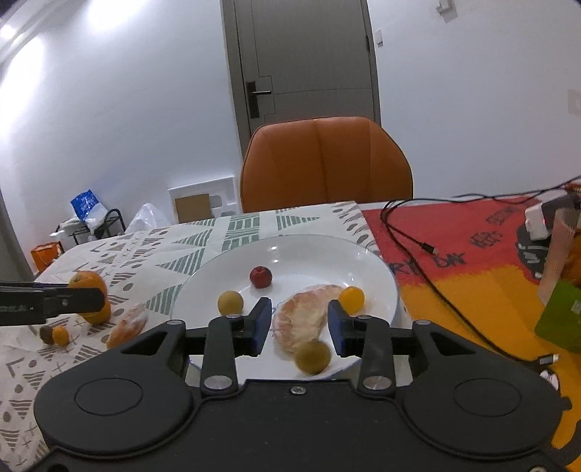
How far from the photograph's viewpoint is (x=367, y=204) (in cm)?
50.6

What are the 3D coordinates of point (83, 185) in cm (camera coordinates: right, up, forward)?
(-162.3, 41.0, 154.1)

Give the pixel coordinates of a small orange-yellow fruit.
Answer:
[351, 300]

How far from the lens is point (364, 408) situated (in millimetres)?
48

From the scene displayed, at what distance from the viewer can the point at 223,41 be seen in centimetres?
125.3

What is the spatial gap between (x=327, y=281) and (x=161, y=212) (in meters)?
1.680

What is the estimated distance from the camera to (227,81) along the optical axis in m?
1.372

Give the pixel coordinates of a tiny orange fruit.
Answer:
(60, 335)

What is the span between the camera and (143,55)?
121.6cm

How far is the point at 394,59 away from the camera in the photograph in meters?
1.107

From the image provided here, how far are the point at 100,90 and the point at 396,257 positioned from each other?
6.666 ft

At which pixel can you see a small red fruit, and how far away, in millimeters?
(260,277), 288 millimeters

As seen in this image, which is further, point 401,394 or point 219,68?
point 219,68

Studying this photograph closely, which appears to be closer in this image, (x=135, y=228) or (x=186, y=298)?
(x=186, y=298)

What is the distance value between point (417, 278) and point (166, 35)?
1.861 m

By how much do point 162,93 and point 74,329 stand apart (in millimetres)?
1618

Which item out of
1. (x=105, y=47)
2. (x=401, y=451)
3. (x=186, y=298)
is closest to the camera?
(x=401, y=451)

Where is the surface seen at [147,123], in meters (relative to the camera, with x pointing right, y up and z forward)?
(-0.966, 0.748, 1.429)

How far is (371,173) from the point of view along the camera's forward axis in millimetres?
729

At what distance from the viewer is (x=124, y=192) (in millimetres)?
1610
